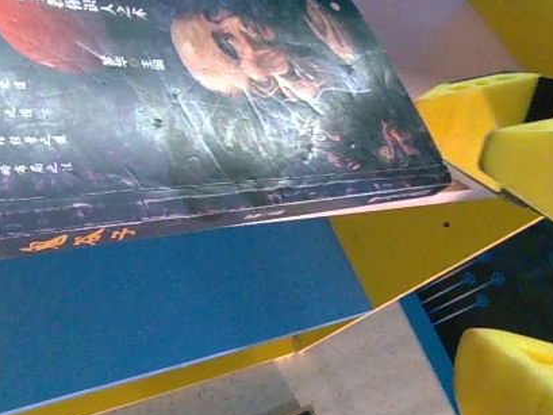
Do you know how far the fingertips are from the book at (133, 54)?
roughly 8.8 cm
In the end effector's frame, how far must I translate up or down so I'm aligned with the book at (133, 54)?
3.2 cm up
